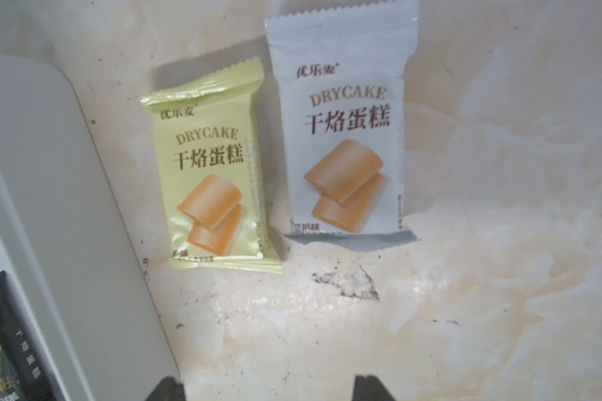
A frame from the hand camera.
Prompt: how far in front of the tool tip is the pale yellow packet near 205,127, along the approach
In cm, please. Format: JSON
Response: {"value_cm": 7.0}

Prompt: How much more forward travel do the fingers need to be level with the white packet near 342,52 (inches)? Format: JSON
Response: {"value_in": 2.7}

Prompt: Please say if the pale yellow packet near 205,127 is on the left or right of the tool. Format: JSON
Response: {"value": "left"}

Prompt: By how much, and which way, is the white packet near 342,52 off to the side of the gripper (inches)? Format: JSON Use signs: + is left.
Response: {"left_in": -1.0}

